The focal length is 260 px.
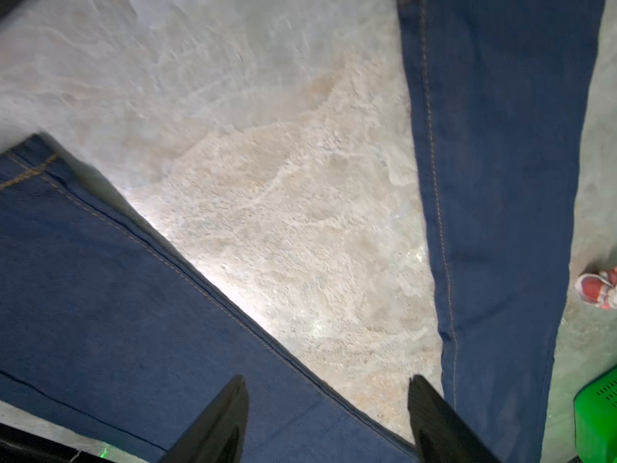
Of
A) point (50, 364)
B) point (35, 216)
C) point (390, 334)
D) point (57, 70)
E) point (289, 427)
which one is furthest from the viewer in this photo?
point (289, 427)

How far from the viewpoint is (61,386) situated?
0.217 meters

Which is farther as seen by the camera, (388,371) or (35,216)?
(388,371)

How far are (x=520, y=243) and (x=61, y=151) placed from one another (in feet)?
1.277

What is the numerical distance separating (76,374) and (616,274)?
0.573 metres

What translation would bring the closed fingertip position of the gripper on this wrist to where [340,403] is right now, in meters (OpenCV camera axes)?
(0.033, 0.139, 0.211)

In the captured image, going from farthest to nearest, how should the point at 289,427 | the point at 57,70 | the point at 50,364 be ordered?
1. the point at 289,427
2. the point at 50,364
3. the point at 57,70

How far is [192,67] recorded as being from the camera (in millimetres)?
157

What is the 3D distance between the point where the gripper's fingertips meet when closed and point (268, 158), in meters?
0.139

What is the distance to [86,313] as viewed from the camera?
19.9cm

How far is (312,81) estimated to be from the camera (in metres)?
0.170

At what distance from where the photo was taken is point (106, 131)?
0.528 ft

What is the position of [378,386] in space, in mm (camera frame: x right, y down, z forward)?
(87, 178, 309)

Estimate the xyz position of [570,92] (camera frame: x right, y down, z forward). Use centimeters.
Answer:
(22.5, -11.2, 20.9)

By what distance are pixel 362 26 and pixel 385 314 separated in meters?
0.230

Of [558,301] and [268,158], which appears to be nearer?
[268,158]

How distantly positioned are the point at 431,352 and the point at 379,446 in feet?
0.555

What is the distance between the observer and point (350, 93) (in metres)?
0.177

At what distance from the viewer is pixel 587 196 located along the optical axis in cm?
26.1

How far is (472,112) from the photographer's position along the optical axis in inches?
7.73

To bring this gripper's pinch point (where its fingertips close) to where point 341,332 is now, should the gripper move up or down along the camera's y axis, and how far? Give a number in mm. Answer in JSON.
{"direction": "down", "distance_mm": 43}

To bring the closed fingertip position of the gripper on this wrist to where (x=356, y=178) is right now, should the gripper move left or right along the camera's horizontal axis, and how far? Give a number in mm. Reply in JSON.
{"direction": "right", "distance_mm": 32}

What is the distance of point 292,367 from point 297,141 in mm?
206

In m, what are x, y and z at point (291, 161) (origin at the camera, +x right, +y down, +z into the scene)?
(-0.012, -0.046, 0.187)

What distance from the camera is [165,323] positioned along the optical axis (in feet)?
0.705

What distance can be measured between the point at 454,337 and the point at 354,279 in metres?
0.167

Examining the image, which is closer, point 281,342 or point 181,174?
point 181,174
